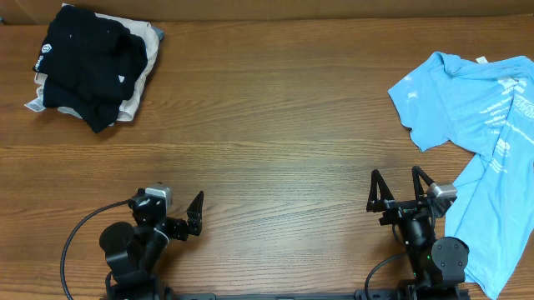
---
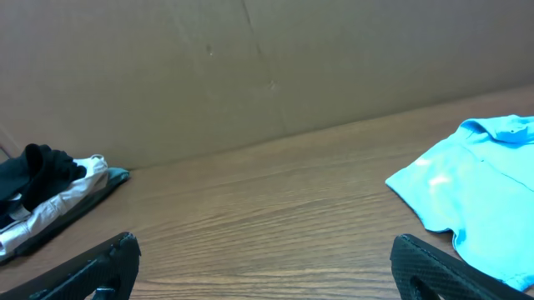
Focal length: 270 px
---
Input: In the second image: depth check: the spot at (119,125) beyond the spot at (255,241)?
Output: Yes
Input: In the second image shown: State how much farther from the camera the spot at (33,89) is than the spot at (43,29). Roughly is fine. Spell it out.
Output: Ninety-one millimetres
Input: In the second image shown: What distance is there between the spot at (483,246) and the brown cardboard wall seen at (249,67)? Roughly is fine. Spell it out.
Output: Four hundred eighty-one millimetres
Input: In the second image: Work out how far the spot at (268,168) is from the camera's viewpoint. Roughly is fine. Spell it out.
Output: Five hundred forty-seven millimetres
